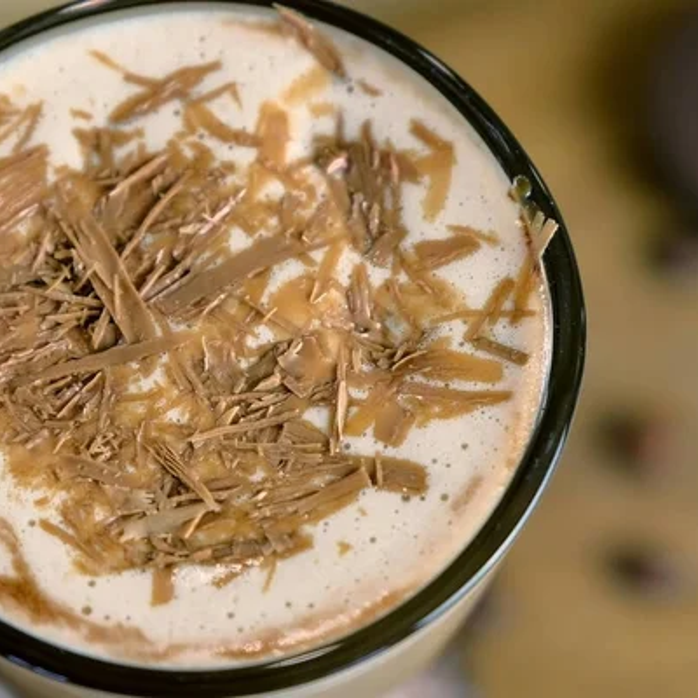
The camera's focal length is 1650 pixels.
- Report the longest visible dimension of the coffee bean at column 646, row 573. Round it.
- 1 centimeter
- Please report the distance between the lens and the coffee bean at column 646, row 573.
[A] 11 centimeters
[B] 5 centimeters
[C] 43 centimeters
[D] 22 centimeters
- [D] 22 centimeters
